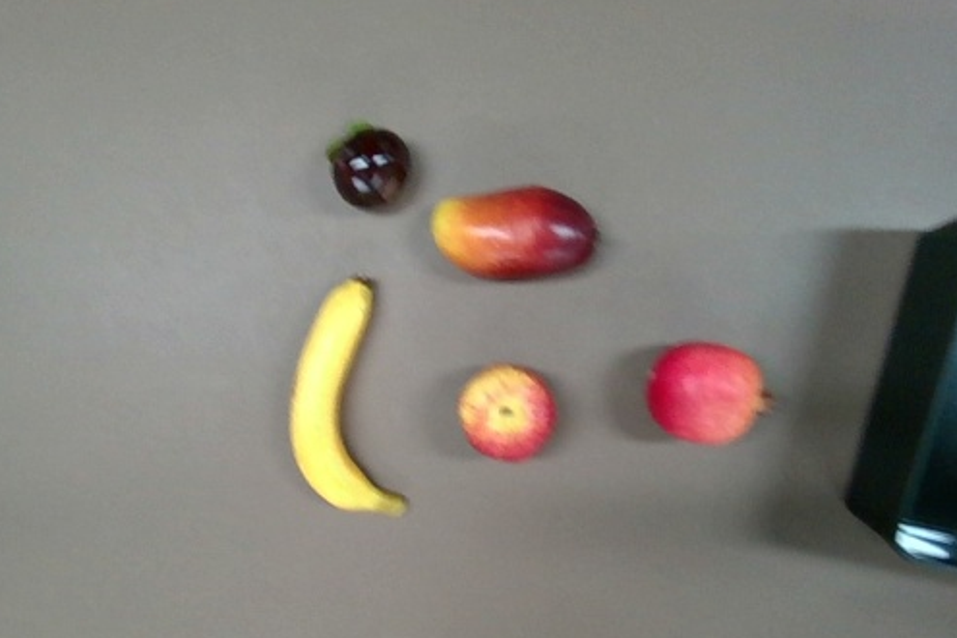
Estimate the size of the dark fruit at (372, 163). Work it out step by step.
True span ≈ 5.9 cm
Endpoints: (340, 195), (398, 138)
Span in pixels = √((398 - 340)² + (195 - 138)²) = 81 px
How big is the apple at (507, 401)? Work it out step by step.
True span ≈ 7.1 cm
Endpoints: (507, 364), (507, 461)
Span in pixels = 461 - 364 = 97 px
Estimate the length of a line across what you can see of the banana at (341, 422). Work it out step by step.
True span ≈ 16.4 cm
Endpoints: (322, 305), (355, 509)
Span in pixels = √((355 - 322)² + (509 - 305)²) = 207 px
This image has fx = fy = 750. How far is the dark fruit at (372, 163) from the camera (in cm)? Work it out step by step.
Depth = focal length × true span / span in pixels = 750 × 5.9 / 81 = 54.6 cm
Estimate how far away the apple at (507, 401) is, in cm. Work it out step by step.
Depth = focal length × true span / span in pixels = 750 × 7.1 / 97 = 54.9 cm
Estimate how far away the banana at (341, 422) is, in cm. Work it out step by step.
Depth = focal length × true span / span in pixels = 750 × 16.4 / 207 = 59.4 cm
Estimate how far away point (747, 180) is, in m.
0.565
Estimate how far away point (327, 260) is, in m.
0.608
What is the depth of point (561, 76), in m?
0.571
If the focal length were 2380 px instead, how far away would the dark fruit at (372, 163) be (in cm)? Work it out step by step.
Depth = focal length × true span / span in pixels = 2380 × 5.9 / 81 = 173.4 cm
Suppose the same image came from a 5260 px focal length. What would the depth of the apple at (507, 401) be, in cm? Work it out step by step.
Depth = focal length × true span / span in pixels = 5260 × 7.1 / 97 = 385.0 cm
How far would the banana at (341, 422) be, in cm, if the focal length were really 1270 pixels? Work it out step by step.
Depth = focal length × true span / span in pixels = 1270 × 16.4 / 207 = 100.6 cm
